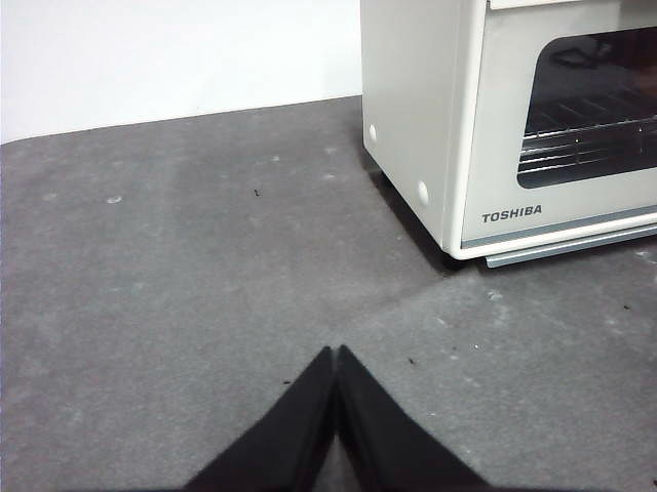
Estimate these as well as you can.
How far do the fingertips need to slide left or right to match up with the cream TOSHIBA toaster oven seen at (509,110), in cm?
Right 9.4 cm
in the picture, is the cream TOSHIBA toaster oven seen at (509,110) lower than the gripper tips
No
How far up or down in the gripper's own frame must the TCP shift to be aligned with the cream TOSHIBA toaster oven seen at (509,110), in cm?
Up 5.1 cm
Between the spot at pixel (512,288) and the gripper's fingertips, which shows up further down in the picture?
The gripper's fingertips
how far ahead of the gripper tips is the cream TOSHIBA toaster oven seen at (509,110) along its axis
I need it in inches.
6.3 in
